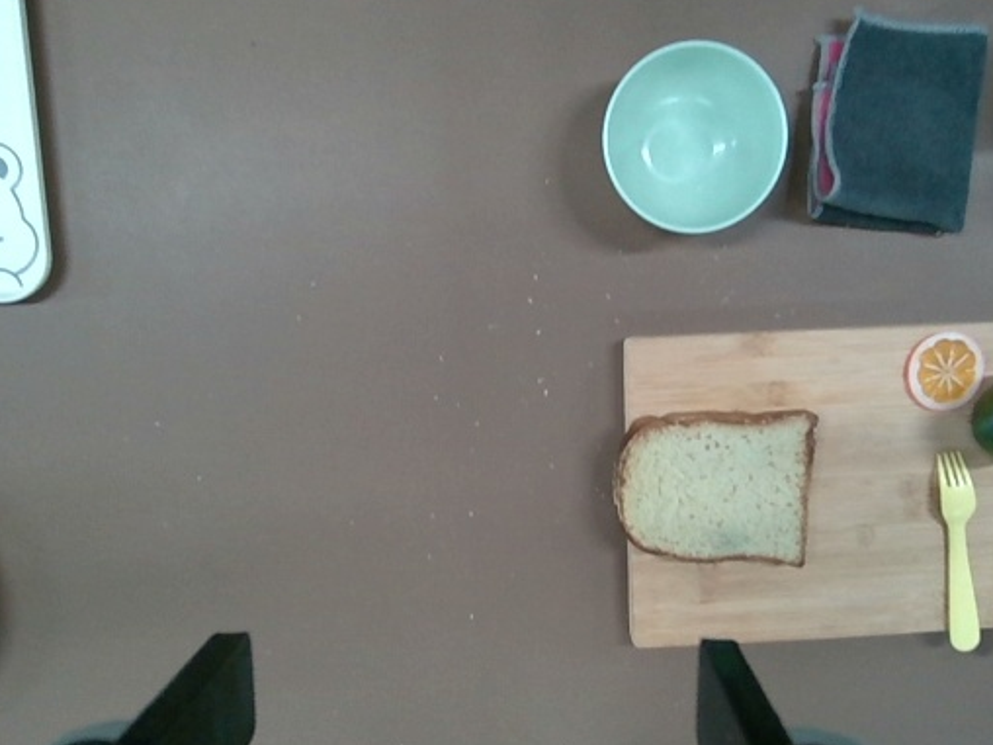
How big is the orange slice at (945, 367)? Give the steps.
True size ≈ 5.7 cm
Opposite edges: (945, 331), (945, 409)
Size in the image = 409 − 331 = 78 px
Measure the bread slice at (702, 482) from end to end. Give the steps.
True size ≈ 13.9 cm
Opposite edges: (616, 478), (808, 489)
Size in the image = √((808 − 616)² + (489 − 478)²) = 192 px
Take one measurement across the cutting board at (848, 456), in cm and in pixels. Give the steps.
True size ≈ 23.7 cm
Opposite edges: (843, 330), (857, 634)
Size in the image = √((857 − 843)² + (634 − 330)²) = 304 px
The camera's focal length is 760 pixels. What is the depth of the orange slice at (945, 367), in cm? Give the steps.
Distance = focal length × true size ÷ size in the image = 760 × 5.7 ÷ 78 = 55.5 cm
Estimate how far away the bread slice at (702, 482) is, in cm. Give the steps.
Distance = focal length × true size ÷ size in the image = 760 × 13.9 ÷ 192 = 55.0 cm
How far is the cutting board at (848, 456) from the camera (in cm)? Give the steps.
Distance = focal length × true size ÷ size in the image = 760 × 23.7 ÷ 304 = 59.2 cm
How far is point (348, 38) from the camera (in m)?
0.523
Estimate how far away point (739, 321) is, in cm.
55.8
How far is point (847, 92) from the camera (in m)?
0.514
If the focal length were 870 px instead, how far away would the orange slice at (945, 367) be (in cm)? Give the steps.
Distance = focal length × true size ÷ size in the image = 870 × 5.7 ÷ 78 = 63.6 cm
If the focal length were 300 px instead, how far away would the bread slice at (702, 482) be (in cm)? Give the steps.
Distance = focal length × true size ÷ size in the image = 300 × 13.9 ÷ 192 = 21.7 cm
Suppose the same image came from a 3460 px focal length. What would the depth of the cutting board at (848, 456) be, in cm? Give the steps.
Distance = focal length × true size ÷ size in the image = 3460 × 23.7 ÷ 304 = 269.7 cm
